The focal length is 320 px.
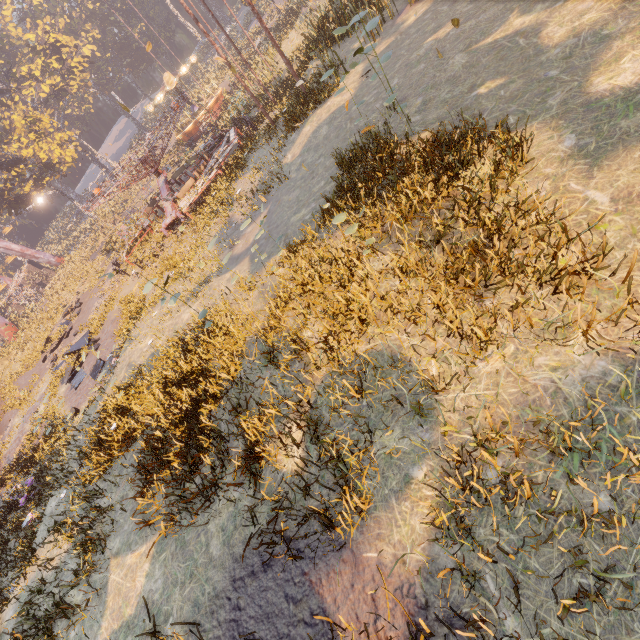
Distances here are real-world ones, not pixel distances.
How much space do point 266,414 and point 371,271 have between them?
3.05 metres

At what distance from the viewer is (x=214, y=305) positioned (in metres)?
9.66

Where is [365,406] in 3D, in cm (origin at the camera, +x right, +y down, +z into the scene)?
(68, 129, 478)

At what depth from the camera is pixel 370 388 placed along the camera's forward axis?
488 cm

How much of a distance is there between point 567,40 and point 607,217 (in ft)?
15.5

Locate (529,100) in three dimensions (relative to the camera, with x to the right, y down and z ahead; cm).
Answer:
(386, -405, 590)

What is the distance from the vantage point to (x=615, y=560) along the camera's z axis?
267 centimetres

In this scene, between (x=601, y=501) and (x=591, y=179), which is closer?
(x=601, y=501)

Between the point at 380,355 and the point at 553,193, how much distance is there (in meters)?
3.42

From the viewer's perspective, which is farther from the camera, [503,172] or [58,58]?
[58,58]

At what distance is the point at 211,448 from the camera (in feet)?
19.9

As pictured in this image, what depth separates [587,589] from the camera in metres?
2.68

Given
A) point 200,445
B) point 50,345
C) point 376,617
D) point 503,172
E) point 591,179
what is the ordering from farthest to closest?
point 50,345, point 200,445, point 503,172, point 591,179, point 376,617

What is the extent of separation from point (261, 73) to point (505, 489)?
3488 cm

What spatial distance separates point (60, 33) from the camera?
50.8 meters

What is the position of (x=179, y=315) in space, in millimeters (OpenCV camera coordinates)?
(-4792, -153, 10914)

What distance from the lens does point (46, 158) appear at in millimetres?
41781

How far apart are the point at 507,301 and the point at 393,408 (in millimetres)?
2103

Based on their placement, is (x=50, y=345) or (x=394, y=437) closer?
(x=394, y=437)

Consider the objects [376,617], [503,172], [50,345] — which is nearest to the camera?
[376,617]

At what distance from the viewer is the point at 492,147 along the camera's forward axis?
5.72 m

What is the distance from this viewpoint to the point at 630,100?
464 cm

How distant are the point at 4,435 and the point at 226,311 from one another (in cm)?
2257
